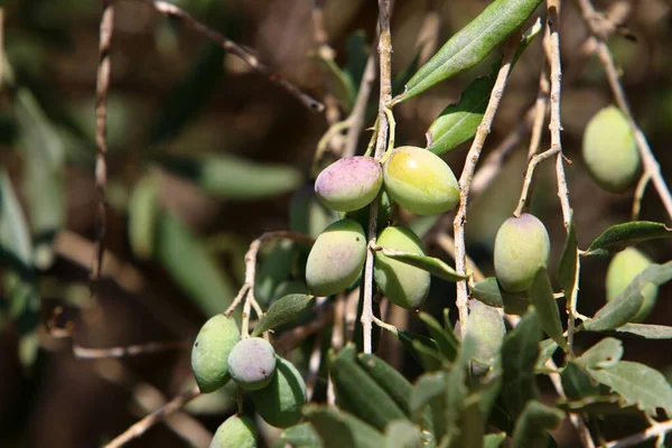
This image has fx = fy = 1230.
farther item, the surface at (661, 117) vs the unripe olive at (610, 150) ... surface at (661, 117)
lens-to-surface at (374, 372) distance (centimeters) ... 23.4
the surface at (356, 255) camera range (centimeters) ... 24.4
